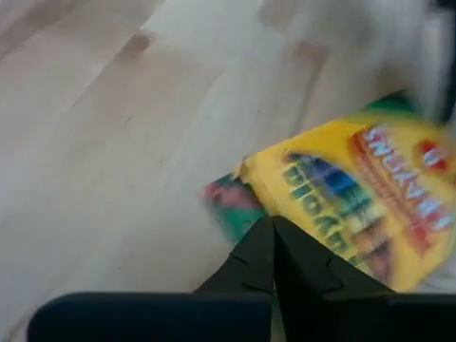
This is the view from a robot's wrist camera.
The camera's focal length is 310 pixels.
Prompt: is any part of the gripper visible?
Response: yes, along the bottom

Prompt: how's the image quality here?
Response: it's pretty blurry, so fine details and small print are hard to make out.

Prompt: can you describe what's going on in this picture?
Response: a yellow and green crayon box is lying on a pale wooden surface, toward the right side of the view. dark gripper parts stick in from the bottom edge, close to the box. the rest of the surface is mostly empty.

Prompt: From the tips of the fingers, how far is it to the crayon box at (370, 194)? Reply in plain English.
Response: The Euclidean distance from the gripper fingertips to the crayon box at (370, 194) is 0.041 meters.

